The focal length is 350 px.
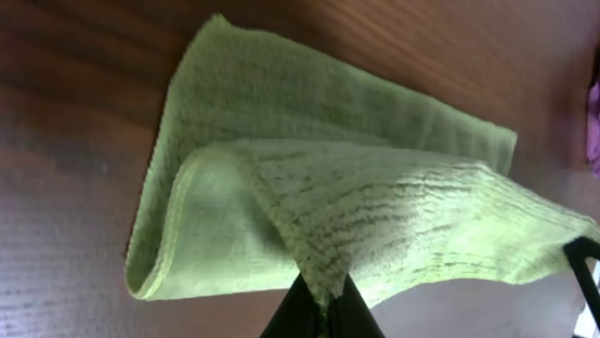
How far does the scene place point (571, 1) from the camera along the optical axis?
0.326 meters

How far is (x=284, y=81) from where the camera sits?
0.519 feet

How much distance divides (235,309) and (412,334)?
19.2 centimetres

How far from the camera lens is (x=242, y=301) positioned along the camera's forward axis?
18.0 centimetres

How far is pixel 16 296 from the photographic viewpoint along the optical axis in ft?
0.401

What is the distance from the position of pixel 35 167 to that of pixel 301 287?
9.5 cm

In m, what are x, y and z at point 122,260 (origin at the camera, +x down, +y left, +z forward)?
(0.035, 0.068, 0.139)

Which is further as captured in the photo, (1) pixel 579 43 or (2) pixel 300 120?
(1) pixel 579 43

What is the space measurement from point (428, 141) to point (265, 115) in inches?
4.98

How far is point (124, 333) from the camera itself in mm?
148

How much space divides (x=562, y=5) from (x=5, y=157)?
1.400ft

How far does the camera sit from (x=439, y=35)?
217mm

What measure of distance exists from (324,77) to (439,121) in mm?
106

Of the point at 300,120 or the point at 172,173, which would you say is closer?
the point at 172,173

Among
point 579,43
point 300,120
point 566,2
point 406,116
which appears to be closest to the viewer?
point 300,120

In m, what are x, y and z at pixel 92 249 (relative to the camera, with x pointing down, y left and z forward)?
(0.029, 0.075, 0.132)

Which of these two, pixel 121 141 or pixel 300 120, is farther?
pixel 300 120

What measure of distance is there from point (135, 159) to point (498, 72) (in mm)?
274

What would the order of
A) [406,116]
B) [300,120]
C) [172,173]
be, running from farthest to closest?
[406,116]
[300,120]
[172,173]

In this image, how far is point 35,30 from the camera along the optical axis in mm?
106

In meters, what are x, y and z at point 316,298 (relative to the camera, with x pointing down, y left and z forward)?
(0.028, -0.004, 0.076)

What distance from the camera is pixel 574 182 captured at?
0.488 m

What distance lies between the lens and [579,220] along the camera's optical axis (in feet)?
0.762
